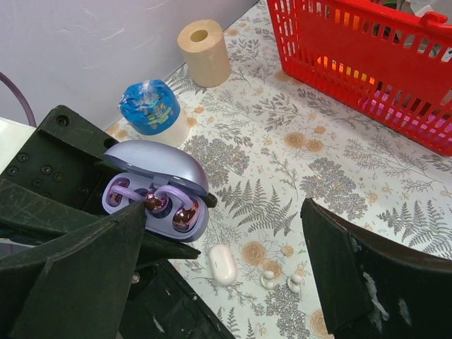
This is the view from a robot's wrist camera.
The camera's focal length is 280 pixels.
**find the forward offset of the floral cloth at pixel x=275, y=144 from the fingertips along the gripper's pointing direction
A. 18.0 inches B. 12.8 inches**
B

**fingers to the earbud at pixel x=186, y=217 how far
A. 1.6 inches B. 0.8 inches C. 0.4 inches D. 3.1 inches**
B

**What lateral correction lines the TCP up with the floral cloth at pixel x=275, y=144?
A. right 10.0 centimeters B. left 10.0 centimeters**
A

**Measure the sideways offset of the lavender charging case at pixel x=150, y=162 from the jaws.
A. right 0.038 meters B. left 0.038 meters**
B

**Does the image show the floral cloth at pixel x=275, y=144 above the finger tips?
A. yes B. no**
A

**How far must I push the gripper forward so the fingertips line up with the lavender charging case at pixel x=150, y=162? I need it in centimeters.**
1.4 centimeters

